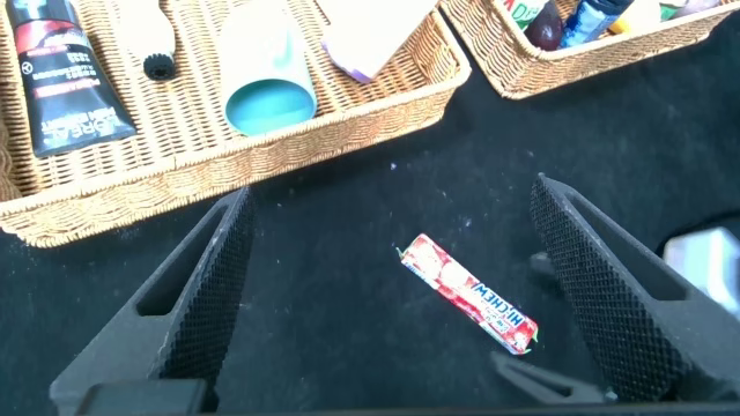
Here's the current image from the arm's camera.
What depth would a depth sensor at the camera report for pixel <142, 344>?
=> Roughly 69 mm.
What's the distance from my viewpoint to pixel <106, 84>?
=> Roughly 322 mm.
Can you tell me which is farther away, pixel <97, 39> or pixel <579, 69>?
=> Pixel <579, 69>.
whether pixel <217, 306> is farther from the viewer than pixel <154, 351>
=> Yep.
